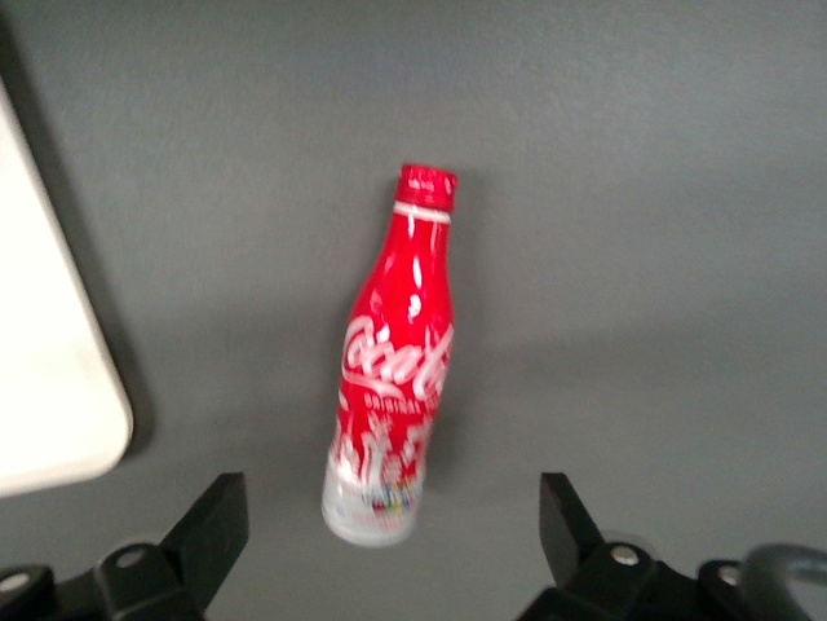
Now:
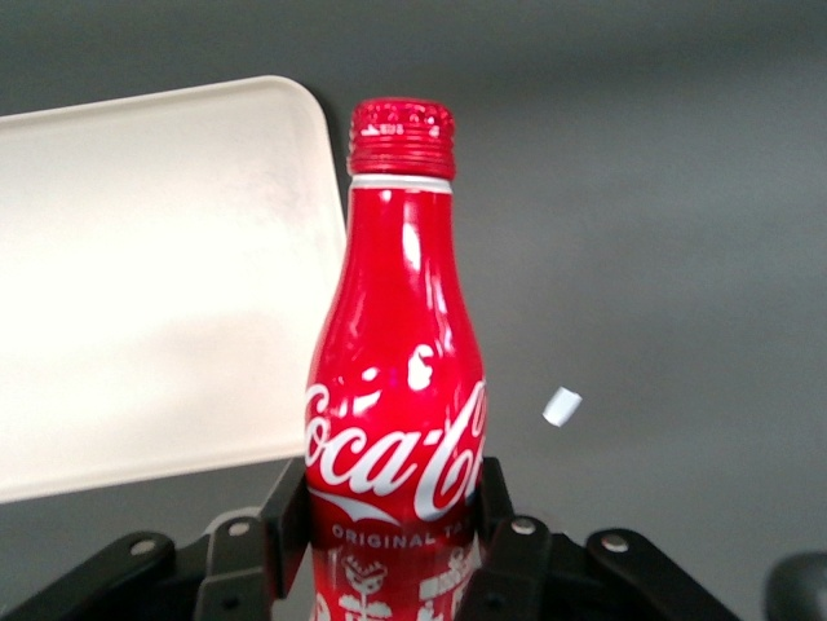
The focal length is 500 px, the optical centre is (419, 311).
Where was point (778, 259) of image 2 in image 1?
[685, 185]
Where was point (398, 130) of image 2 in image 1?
moved
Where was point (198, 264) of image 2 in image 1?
out of view
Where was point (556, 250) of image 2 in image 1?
[350, 190]
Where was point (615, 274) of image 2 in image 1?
hidden
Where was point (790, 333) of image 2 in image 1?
[712, 292]
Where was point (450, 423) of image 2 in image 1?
moved
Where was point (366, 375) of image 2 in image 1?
moved
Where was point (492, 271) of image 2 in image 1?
[263, 225]
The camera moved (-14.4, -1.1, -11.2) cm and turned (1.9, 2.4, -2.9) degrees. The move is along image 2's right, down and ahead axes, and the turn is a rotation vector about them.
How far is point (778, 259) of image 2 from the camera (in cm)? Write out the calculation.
Same point in image 1: (685, 185)
Lens distortion: small
Without the rotation = (685, 185) rotated by (-1.9, -2.4, 2.9) degrees = (662, 218)
Shift in x = 662 - 778 = -116 px
Pixels from centre = 662 - 419 = 243 px
Depth = (focal length * move right - pixels from centre * move ahead) / shift = (500 * (-14.4) - 243 * (-11.2)) / (-116) = (-7200 - (-2721.6)) / (-116) = -4478.4 / (-116) = 38.6 cm
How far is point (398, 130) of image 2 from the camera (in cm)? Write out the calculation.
Same point in image 1: it moved, so can't triangulate
Depth ~ 11.1 cm
